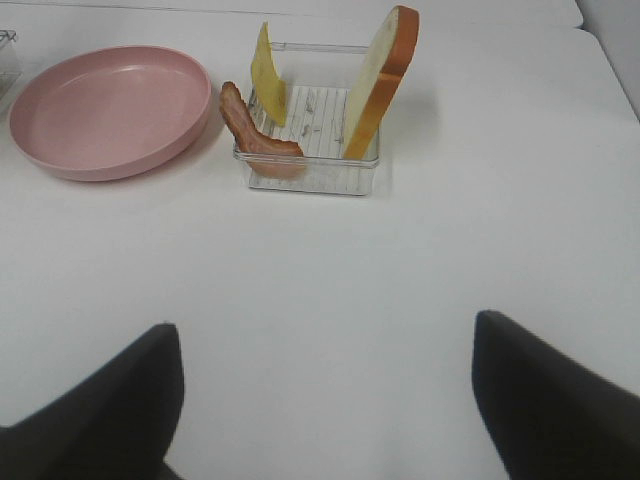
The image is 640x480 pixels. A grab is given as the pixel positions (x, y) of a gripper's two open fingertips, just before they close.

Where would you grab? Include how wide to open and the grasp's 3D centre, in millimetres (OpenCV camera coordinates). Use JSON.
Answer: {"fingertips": [[164, 108], [218, 136]], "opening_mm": 80, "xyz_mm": [-138, -107, 538]}

